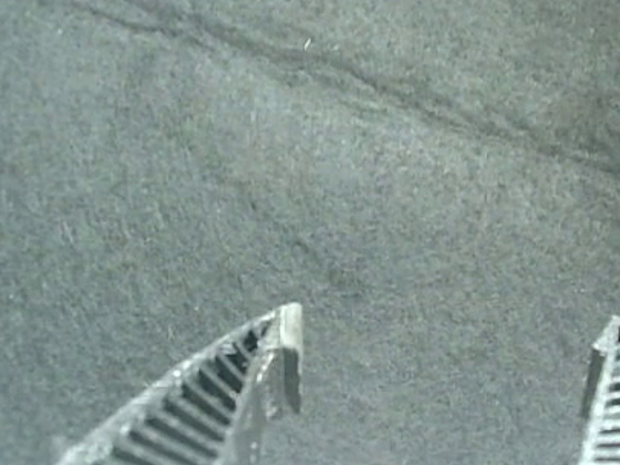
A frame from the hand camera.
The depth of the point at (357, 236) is 8in.
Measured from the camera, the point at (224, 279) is 8in away.
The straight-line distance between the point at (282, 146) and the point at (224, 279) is 2in.
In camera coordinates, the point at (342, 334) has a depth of 7in.
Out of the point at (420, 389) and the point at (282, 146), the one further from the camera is the point at (282, 146).
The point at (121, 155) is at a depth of 8in.
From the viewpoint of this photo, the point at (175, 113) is 9in away.
